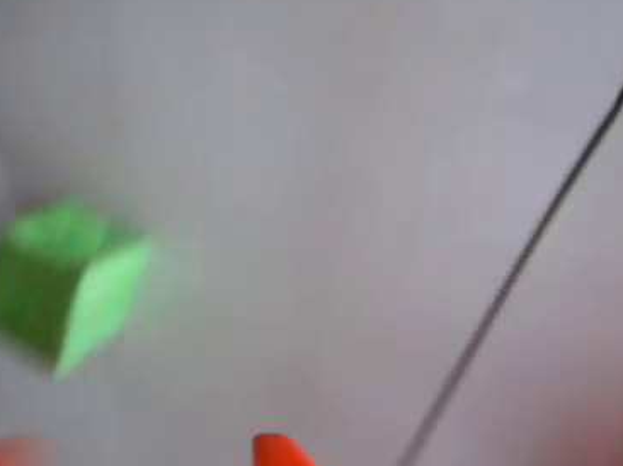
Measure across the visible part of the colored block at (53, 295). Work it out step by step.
Physical size: about 5.2 cm
Edge pixels: (25, 351), (96, 210)
Size in the image = sqrt((96 - 25)^2 + (351 - 210)^2) = 158 px
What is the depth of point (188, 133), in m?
0.19
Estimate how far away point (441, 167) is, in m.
0.17
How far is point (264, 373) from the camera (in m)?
0.20
